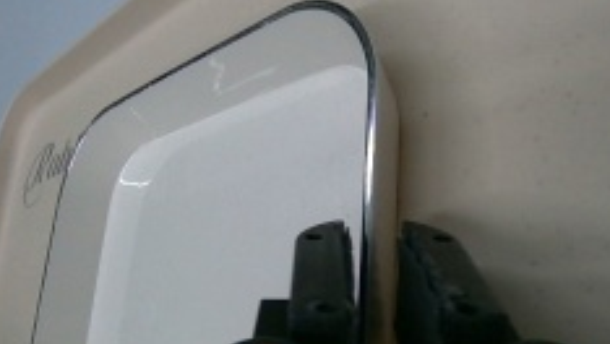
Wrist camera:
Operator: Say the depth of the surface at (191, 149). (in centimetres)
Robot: 19.0 centimetres, roughly.
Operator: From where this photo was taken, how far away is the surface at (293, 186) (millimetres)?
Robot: Estimated at 146 millimetres.
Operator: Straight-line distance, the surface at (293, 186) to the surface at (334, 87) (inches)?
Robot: Somewhere around 1.1 inches.
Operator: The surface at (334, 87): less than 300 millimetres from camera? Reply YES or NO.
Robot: YES.
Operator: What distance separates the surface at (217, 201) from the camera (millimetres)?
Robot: I'd estimate 172 millimetres.
